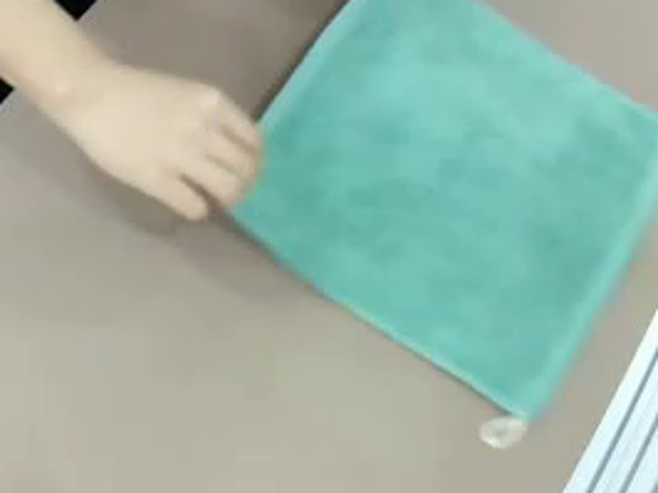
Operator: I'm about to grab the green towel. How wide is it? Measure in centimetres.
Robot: 33.6 cm
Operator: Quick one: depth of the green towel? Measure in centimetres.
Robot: 75.7 cm
